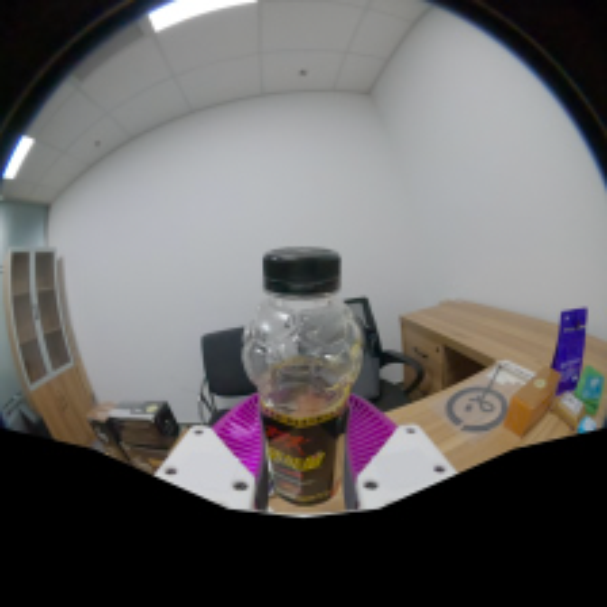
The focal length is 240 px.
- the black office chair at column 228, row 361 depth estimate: 1.28 metres
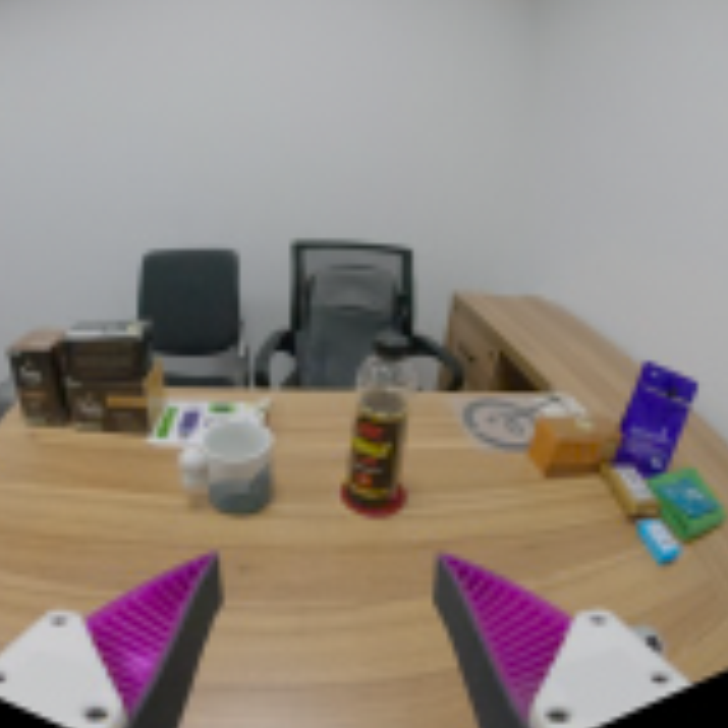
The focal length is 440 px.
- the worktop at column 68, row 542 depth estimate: 0.43 metres
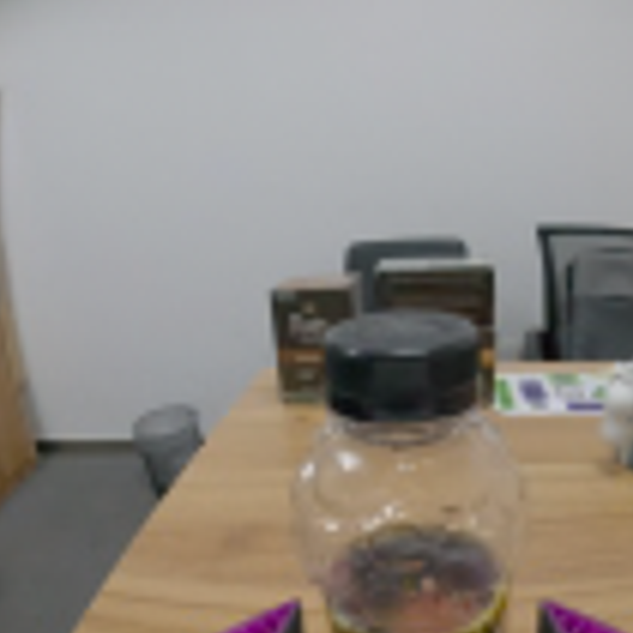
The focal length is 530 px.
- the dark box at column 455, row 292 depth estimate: 0.58 metres
